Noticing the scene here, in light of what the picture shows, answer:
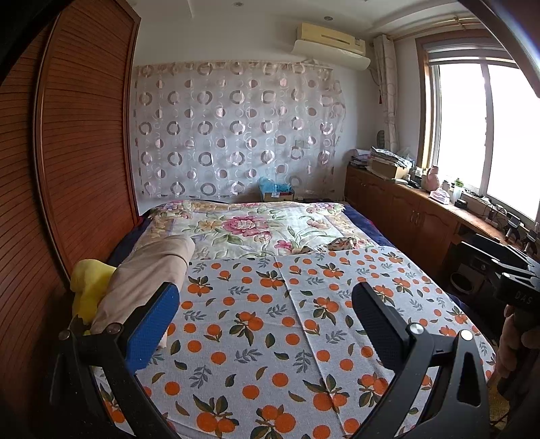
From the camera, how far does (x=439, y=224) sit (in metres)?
1.067

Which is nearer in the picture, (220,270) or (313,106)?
(220,270)

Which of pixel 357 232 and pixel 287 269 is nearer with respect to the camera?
pixel 287 269

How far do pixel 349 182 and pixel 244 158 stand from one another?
3.841ft

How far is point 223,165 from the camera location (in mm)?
1949

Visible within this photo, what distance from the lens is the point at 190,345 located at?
0.241m

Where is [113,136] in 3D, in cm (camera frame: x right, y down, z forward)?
(-76.5, -45.6, 77.4)

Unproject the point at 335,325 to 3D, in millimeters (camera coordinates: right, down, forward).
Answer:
(109, 151, 284)

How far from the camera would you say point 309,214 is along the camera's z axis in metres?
1.371

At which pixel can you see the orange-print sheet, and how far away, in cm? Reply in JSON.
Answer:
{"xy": [270, 338], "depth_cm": 26.5}

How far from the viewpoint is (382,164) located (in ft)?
5.343

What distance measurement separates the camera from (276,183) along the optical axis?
6.917ft

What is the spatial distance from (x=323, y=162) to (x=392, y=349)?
7.337 feet

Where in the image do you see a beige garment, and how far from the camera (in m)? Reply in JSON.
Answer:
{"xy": [149, 277], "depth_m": 0.300}

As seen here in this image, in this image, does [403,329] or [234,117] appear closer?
[403,329]

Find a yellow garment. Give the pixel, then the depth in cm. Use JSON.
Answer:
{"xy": [89, 287], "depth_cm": 34.3}

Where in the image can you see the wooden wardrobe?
(78, 152)

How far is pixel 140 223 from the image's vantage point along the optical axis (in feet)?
3.619

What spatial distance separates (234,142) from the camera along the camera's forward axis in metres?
1.871

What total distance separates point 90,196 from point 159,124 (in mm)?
1344

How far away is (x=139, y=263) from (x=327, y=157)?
83.63 inches
